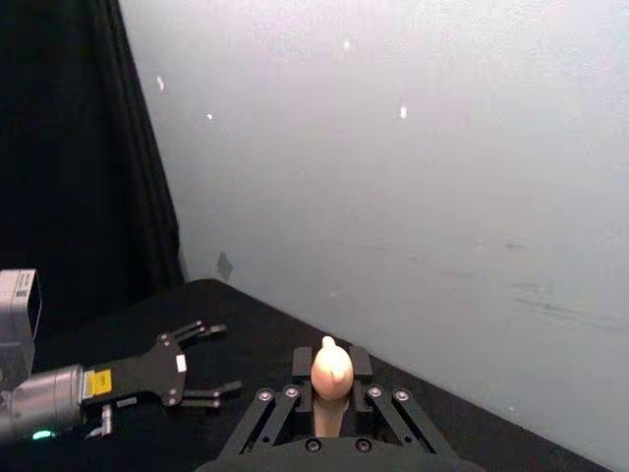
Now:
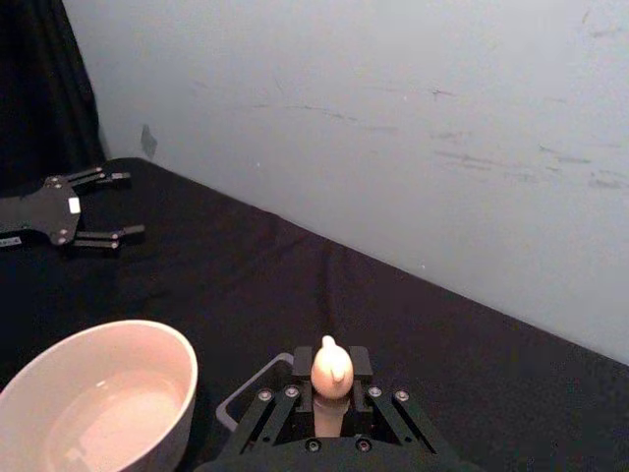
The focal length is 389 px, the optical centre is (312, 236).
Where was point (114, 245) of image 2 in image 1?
[216, 404]
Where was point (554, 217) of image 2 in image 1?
out of view
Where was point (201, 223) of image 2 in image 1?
[279, 353]
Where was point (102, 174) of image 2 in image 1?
[202, 328]
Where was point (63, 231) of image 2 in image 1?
[173, 391]
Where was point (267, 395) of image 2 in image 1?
on the gripper
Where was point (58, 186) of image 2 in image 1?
[167, 343]
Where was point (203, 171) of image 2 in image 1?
[277, 295]
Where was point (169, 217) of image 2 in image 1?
[248, 346]
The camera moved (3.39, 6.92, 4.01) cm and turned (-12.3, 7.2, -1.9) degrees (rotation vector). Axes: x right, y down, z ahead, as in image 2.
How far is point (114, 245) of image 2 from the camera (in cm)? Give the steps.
Match in image 1: (216, 404)
Lens distortion: small
Corrected for the turn = (216, 404) rotated by (12.3, -7.2, 1.9) degrees = (166, 313)
Parallax in y = 313 - 245 = 68 px
Pixels from centre = 313 - 236 = 77 px
Depth = (focal length * move down - pixels from centre * move ahead) / parallax = (389 * 6.92 - 77 * 4.01) / 68 = (2691.88 - 308.77) / 68 = 2383.11 / 68 = 35.0 cm
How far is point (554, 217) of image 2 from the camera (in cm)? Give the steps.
Match in image 1: out of view, so can't triangulate
Estimated depth: about 35.8 cm
